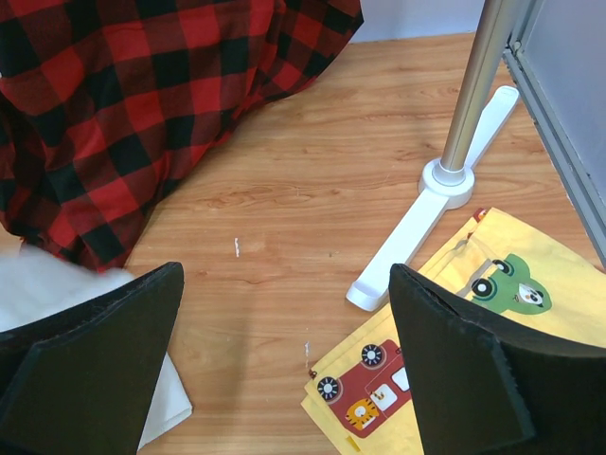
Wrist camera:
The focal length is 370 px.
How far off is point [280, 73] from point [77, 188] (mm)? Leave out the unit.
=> 311
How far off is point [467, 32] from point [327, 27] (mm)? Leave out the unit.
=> 281
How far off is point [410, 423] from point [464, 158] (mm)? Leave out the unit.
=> 257
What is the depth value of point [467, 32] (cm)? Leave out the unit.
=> 63.1
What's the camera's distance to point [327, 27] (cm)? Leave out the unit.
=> 51.7
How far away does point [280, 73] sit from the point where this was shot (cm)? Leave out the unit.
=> 53.3
